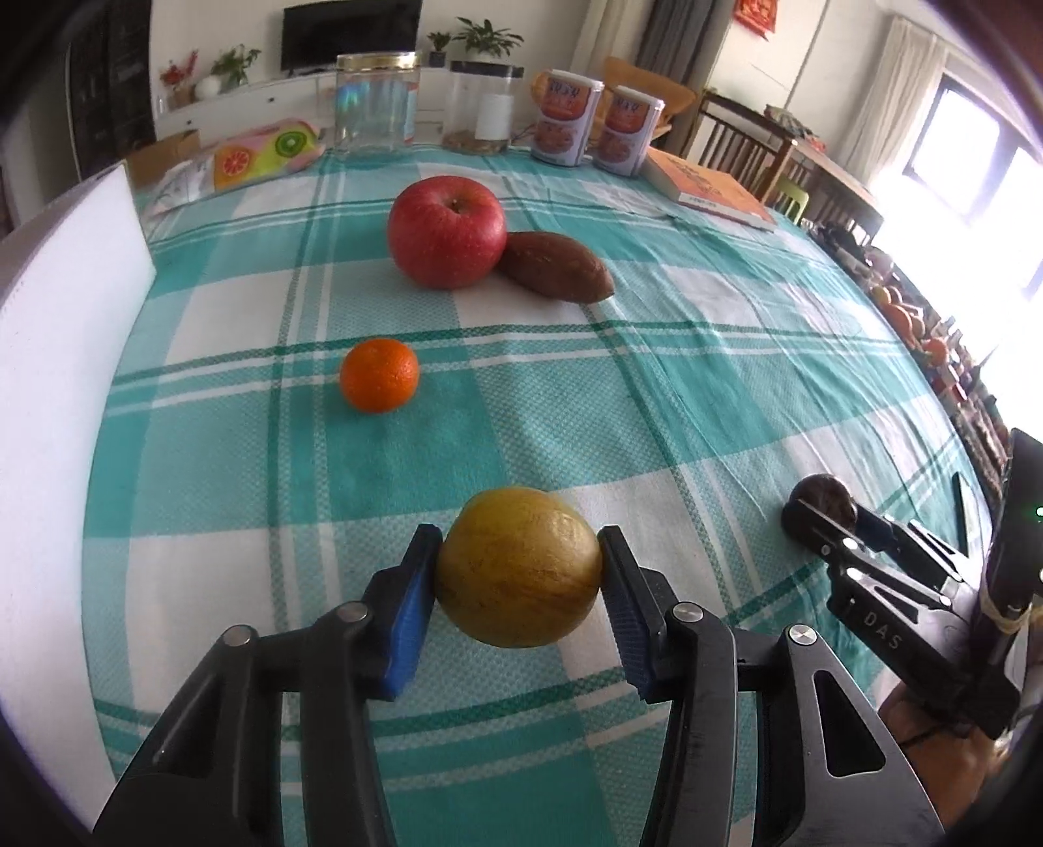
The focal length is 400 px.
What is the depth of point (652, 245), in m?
0.318
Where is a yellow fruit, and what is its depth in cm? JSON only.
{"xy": [519, 563], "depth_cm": 9.2}
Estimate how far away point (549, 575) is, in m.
0.092
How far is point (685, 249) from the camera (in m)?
0.332
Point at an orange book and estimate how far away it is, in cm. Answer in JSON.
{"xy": [704, 189], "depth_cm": 41.8}
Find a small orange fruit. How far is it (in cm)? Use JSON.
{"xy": [378, 369], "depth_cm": 15.4}
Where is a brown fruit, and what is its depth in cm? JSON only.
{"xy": [555, 266], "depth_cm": 21.5}
